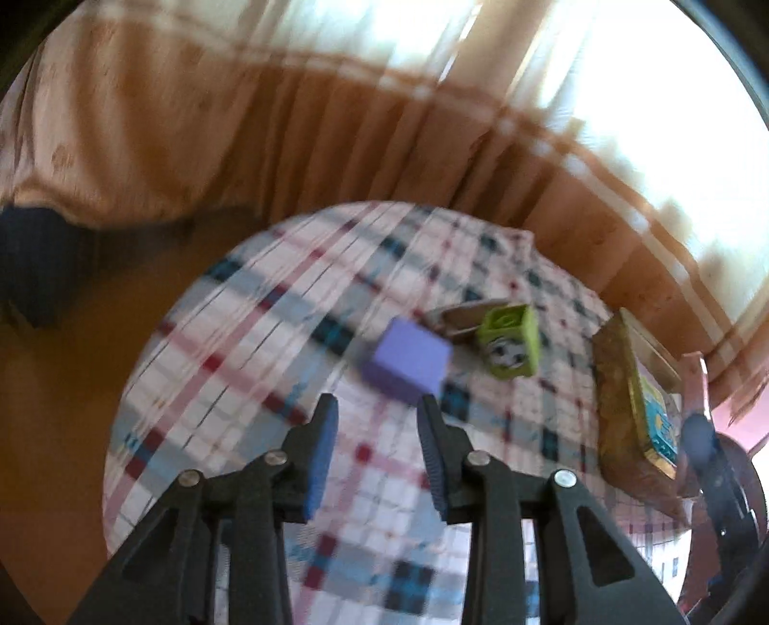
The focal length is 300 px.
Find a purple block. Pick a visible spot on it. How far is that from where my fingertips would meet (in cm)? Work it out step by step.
Where the fingertips would meet: pixel (375, 406), depth ≈ 13.1 cm
Purple block: pixel (407, 365), depth ≈ 14.8 cm
Ahead = object depth − fingertip depth = 14.8 − 13.1 = 1.7 cm
Right of the fingertips ≈ 1.6 cm
Down from the fingertips ≈ -1.6 cm
Straight-line distance = √(ahead² + right² + down²) = √(1.7² + 1.6² + (-1.6)²) = 2.8 cm
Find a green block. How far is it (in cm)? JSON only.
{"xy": [508, 332], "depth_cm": 16.7}
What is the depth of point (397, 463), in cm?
13.1
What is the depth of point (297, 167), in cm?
84.9
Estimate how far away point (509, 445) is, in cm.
15.8
